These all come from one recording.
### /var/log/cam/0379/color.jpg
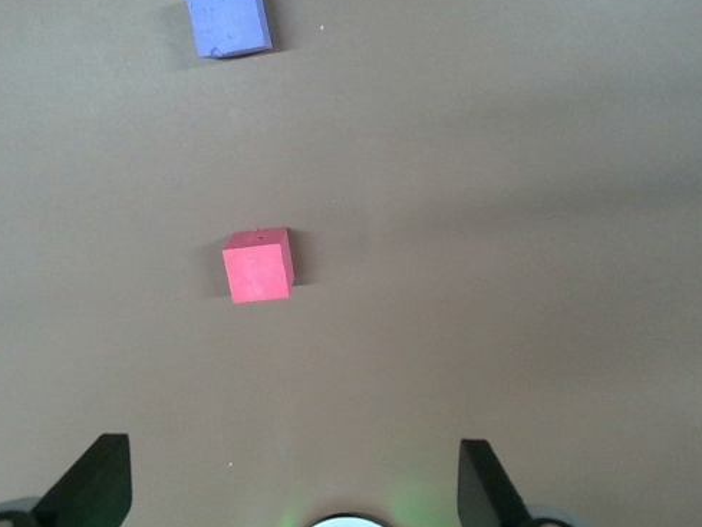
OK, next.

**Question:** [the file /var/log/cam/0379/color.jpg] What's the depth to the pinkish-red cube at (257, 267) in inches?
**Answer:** I'd say 22.1 in.

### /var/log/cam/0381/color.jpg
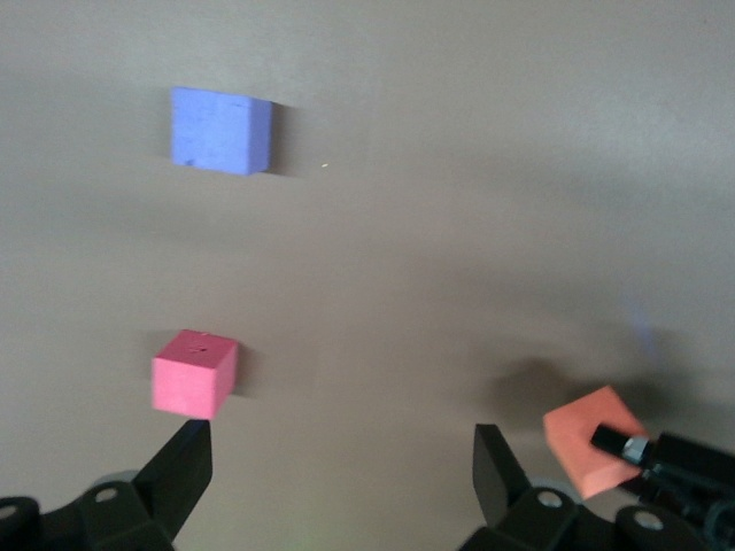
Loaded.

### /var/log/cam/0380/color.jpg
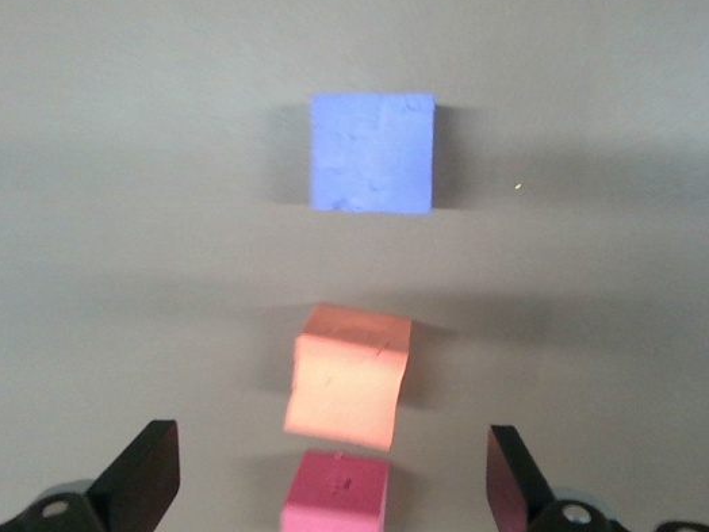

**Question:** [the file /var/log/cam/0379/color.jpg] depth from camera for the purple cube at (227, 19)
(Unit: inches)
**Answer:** Its depth is about 19.1 in.

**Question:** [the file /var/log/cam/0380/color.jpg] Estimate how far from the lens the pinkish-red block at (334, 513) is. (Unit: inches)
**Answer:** The depth is 12.5 in.

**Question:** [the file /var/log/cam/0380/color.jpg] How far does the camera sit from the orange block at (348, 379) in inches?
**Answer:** It's 11.7 in away.

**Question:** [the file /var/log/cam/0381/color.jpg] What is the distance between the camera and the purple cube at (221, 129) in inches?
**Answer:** The depth is 13.5 in.

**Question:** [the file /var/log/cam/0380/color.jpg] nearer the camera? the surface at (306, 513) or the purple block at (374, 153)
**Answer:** Going with the purple block at (374, 153).

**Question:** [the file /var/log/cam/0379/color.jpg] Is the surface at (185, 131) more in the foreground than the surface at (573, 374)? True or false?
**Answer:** true

